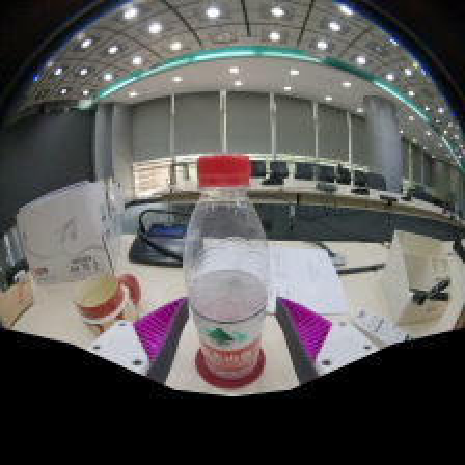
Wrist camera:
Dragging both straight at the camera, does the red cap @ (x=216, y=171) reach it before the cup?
Yes
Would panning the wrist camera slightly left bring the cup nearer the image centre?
Yes
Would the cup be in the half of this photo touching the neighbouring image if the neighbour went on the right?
No
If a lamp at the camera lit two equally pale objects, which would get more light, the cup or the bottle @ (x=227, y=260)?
The bottle
